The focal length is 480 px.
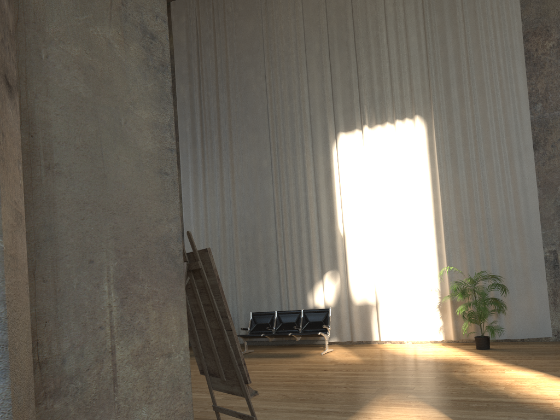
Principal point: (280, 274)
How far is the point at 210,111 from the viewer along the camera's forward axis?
1159cm

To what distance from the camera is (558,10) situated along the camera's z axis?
8411mm

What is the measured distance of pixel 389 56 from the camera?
9564 millimetres

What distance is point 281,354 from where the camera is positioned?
371 inches

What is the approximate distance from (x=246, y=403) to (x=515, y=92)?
7319mm

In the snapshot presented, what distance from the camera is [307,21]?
10.4 metres

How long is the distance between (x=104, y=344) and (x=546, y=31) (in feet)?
31.2

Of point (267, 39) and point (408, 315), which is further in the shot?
point (267, 39)

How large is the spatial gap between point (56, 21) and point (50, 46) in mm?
143

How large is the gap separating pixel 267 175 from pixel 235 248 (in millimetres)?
1812

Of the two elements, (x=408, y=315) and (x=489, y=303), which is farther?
(x=408, y=315)

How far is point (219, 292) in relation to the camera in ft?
10.4

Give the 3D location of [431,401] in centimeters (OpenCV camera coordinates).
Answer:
(153, 128, 486)

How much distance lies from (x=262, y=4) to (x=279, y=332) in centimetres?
737

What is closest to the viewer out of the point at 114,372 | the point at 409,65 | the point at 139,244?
the point at 114,372

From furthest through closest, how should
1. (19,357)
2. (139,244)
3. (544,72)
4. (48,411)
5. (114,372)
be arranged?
(544,72)
(139,244)
(114,372)
(48,411)
(19,357)

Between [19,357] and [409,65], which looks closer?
[19,357]

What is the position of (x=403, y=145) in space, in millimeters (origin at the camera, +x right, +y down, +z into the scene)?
(2442, -2548, 9473)

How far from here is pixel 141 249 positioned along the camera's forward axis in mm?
2587

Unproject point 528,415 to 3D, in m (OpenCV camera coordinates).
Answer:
(2.14, 1.21, 4.14)

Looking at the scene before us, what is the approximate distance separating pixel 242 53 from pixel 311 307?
6078 millimetres

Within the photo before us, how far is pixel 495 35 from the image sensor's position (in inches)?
343

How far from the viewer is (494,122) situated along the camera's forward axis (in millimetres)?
8735
